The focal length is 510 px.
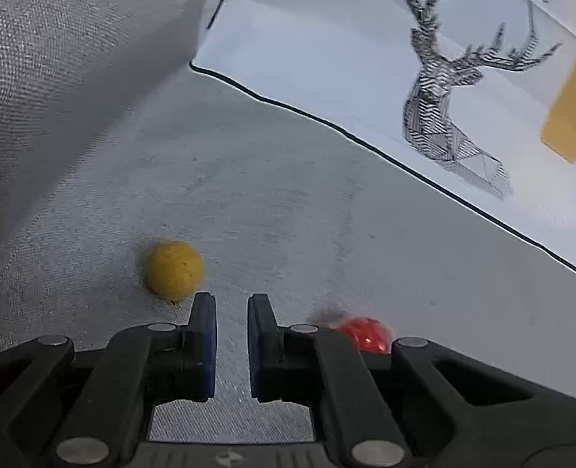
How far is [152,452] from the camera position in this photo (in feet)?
0.20

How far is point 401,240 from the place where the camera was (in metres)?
0.33

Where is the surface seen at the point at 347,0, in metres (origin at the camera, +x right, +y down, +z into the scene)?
(0.053, -0.192, 0.385)

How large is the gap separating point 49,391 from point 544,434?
8.1cm

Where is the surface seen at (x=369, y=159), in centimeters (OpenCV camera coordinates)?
(5.9, -5.2, 35.6)

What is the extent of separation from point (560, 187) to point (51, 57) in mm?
483

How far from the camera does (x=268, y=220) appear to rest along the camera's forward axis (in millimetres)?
285

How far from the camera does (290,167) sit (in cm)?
31.6

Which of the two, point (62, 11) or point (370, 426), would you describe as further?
point (62, 11)

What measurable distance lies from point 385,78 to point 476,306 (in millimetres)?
205

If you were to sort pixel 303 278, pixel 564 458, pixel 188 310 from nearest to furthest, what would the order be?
pixel 564 458 < pixel 188 310 < pixel 303 278

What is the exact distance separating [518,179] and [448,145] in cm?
8.7

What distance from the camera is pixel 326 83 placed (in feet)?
1.25

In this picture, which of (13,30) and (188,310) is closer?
(13,30)

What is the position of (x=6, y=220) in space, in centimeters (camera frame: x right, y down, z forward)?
(-10.3, -0.3, 16.5)

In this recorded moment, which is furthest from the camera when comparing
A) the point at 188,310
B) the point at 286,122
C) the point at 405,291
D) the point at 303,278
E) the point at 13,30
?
the point at 286,122

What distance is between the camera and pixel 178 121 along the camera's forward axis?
0.961 ft

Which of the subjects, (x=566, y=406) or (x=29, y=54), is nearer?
(x=566, y=406)

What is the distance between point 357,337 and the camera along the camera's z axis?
243mm

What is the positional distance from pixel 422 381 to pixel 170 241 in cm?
17.0

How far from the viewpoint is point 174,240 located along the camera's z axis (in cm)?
25.0

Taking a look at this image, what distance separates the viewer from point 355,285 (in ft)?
0.95

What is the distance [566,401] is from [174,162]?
24.2 cm
